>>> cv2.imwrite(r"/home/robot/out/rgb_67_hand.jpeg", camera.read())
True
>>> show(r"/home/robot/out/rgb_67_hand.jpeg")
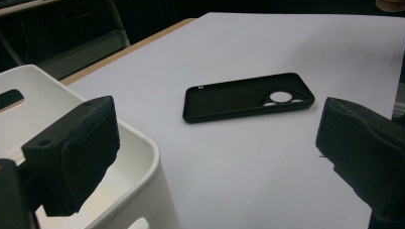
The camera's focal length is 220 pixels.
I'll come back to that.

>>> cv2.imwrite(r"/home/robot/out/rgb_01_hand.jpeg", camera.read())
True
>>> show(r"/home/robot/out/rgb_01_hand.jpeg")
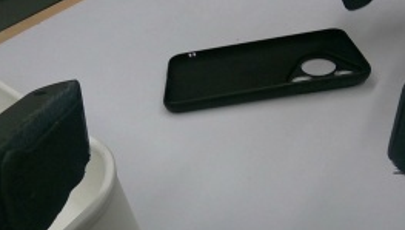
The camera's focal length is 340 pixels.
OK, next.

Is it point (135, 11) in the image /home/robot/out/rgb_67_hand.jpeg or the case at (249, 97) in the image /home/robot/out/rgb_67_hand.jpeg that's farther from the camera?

Point (135, 11) in the image /home/robot/out/rgb_67_hand.jpeg

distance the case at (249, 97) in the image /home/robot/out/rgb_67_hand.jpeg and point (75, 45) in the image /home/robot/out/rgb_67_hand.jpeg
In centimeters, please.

185.6cm

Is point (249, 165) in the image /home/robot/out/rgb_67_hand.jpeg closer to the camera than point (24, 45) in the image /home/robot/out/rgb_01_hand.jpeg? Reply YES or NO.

YES

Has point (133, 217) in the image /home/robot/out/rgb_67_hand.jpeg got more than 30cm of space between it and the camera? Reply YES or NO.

NO

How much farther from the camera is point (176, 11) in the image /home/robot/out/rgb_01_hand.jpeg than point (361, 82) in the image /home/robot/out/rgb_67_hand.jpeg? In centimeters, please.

12.1cm

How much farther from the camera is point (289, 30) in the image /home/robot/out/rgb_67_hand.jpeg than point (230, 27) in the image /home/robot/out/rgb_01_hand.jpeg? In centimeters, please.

11.1cm

